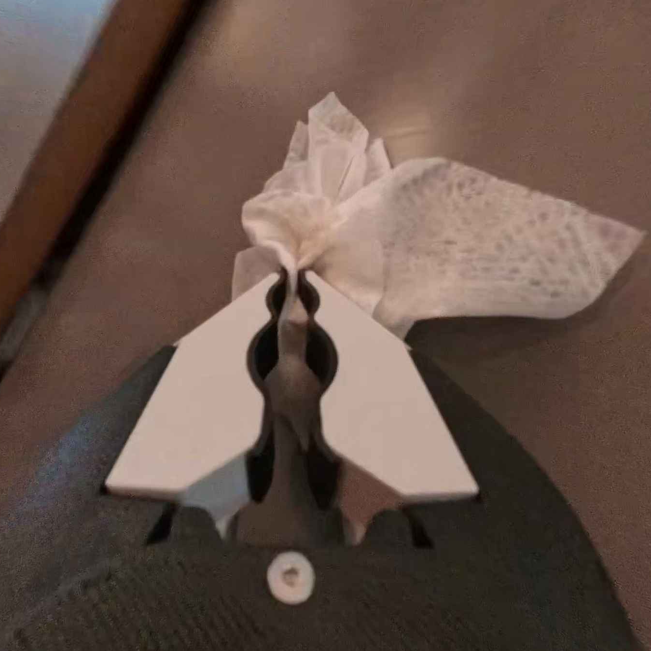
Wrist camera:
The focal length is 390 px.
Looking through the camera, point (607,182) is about 12 centimeters away.
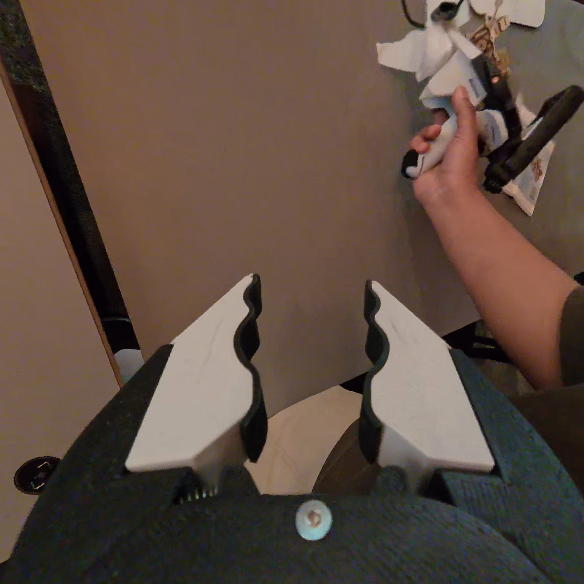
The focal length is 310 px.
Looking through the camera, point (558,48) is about 60 centimeters away.
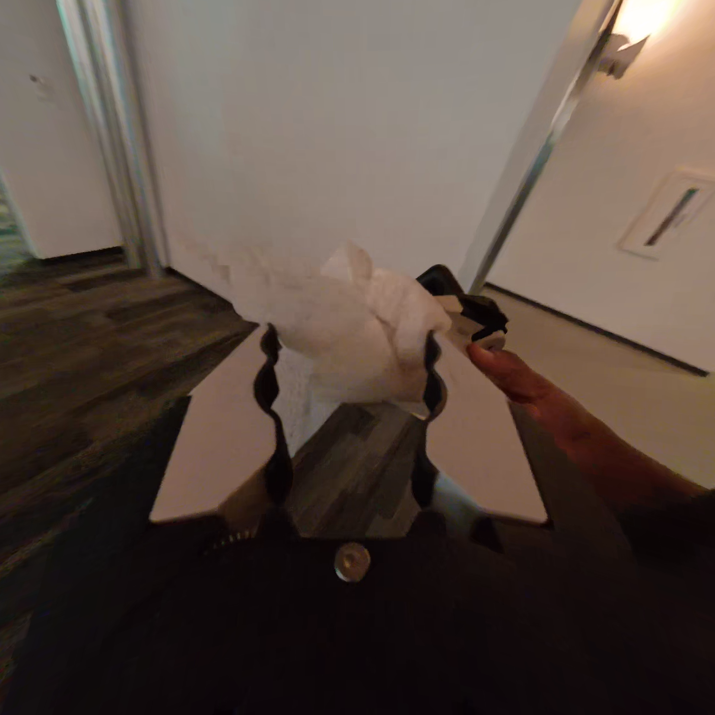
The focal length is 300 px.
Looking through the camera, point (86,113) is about 201 centimeters away.
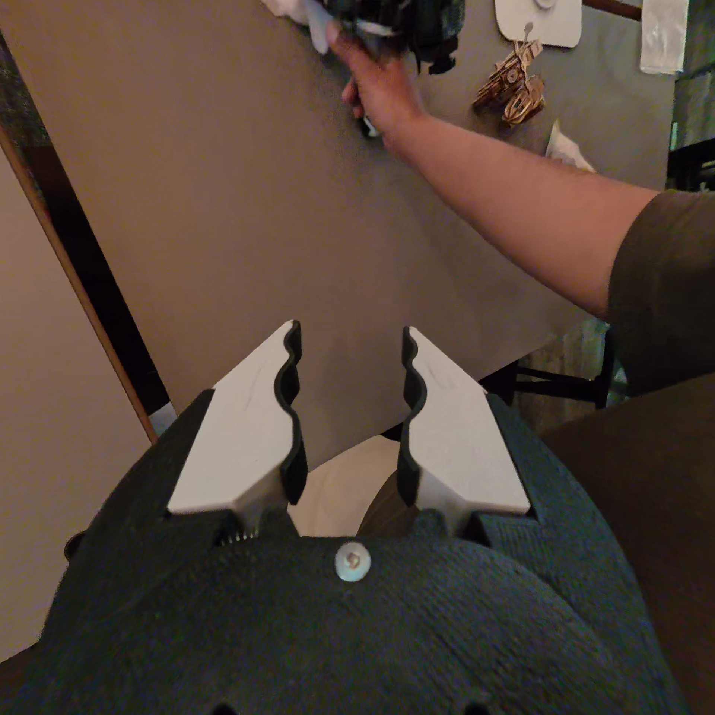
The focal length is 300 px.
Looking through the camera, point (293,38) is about 31 centimeters away.
